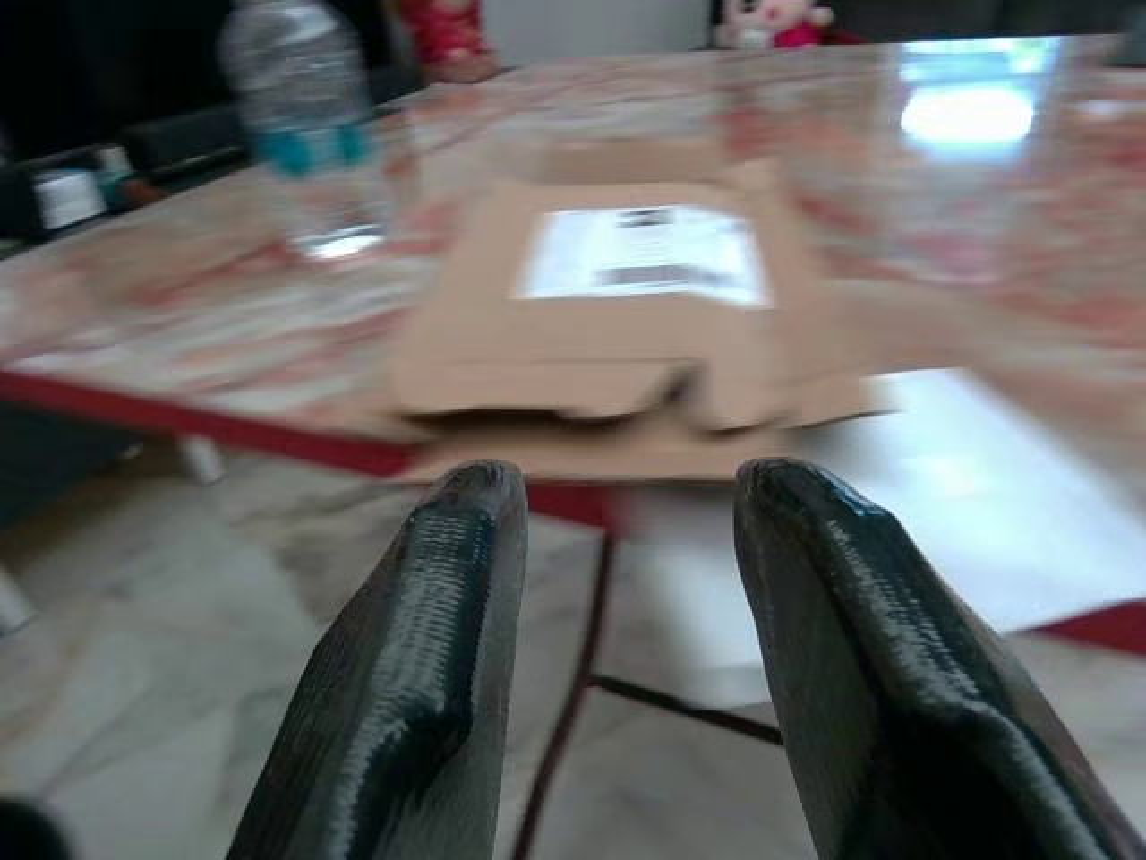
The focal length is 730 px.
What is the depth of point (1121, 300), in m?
0.281
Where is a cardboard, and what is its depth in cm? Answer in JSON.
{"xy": [683, 384], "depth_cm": 23.6}
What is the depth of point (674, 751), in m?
0.907
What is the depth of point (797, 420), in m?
0.215
